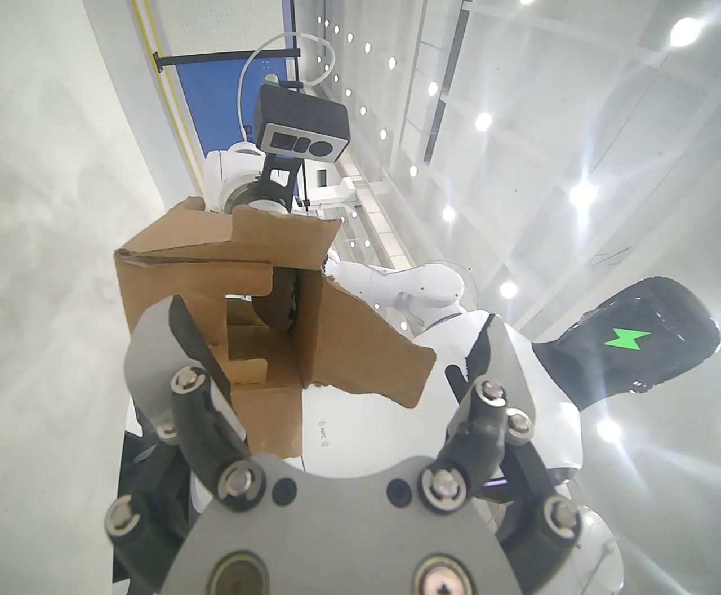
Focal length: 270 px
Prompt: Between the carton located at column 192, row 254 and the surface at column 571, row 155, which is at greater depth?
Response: The surface at column 571, row 155

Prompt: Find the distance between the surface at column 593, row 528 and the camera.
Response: 31.5 centimeters

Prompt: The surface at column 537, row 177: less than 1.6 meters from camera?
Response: No

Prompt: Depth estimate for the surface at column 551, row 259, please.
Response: 386.9 centimeters

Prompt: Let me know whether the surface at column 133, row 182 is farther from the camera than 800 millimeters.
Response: No

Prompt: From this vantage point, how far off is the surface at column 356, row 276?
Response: 58.5 centimeters

